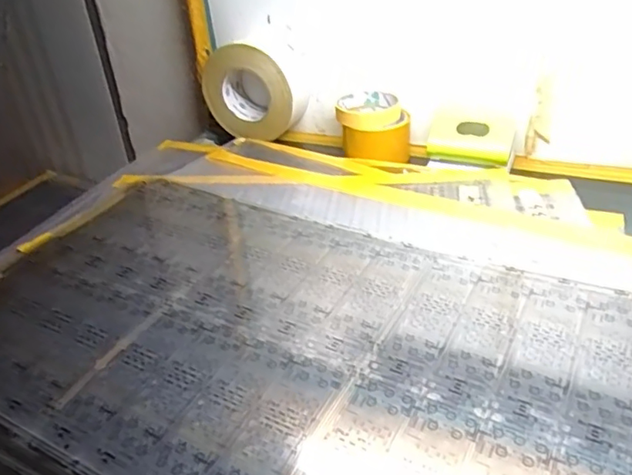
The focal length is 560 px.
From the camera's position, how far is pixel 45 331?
46.8cm

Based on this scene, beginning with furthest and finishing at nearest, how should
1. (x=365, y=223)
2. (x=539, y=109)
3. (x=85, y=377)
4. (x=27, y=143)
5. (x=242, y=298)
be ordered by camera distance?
(x=27, y=143) → (x=539, y=109) → (x=365, y=223) → (x=242, y=298) → (x=85, y=377)

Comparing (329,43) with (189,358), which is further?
(329,43)

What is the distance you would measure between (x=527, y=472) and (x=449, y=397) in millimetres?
70

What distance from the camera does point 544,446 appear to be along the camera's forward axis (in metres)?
0.350

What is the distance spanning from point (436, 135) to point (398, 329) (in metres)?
0.327

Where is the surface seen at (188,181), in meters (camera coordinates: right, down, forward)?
(-0.160, -0.070, 0.703)

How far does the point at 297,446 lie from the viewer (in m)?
0.367

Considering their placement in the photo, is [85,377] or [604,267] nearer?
[85,377]

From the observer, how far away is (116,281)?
20.71 inches

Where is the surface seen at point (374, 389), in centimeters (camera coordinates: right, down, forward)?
(4.1, 10.8, 39.8)

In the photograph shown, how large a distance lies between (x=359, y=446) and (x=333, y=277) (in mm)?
185

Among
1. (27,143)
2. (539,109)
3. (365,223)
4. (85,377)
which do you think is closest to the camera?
(85,377)

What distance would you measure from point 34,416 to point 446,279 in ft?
1.143

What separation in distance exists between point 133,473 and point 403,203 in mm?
392

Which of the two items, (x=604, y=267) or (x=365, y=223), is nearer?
(x=604, y=267)

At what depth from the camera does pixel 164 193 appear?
676 millimetres

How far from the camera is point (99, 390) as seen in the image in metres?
0.420

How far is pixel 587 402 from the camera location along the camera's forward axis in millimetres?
377

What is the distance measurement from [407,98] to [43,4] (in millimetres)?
729

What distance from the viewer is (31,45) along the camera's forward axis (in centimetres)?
108.5

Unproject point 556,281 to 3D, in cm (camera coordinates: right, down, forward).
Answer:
(21.0, 3.8, 49.0)

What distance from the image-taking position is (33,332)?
18.45 inches
